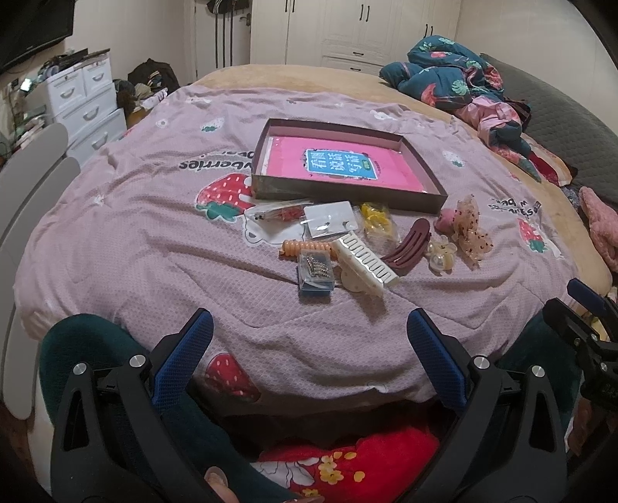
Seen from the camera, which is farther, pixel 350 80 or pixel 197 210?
pixel 350 80

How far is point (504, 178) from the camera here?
1.612 ft

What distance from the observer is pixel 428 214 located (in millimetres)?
348

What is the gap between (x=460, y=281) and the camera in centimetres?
25.2

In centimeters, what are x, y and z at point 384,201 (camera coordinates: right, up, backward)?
(11.1, 6.6, -33.3)

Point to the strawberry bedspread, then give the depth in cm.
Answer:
(128, 248), 23.9 cm

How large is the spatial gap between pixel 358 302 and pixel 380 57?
9.694 feet

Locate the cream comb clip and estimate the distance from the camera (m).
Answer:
[365, 261], 0.227 m

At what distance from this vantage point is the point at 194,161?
36.4cm

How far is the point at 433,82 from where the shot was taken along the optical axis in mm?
951

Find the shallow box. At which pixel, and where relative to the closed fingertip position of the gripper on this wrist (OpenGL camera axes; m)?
(435, 182), offset (0.224, 0.148, -0.236)

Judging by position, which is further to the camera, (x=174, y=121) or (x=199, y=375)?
(x=174, y=121)

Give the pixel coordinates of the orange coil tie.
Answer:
(305,247)

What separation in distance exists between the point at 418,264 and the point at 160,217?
13.49 inches

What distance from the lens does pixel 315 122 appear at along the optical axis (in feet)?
1.49

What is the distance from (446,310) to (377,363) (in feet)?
0.36

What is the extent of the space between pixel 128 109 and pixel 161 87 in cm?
56.4

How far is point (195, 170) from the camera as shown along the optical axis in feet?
1.17

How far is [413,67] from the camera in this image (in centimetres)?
105.2

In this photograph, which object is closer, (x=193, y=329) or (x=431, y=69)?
(x=193, y=329)

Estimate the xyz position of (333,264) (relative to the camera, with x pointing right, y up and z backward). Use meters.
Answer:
(0.027, -0.020, -0.266)
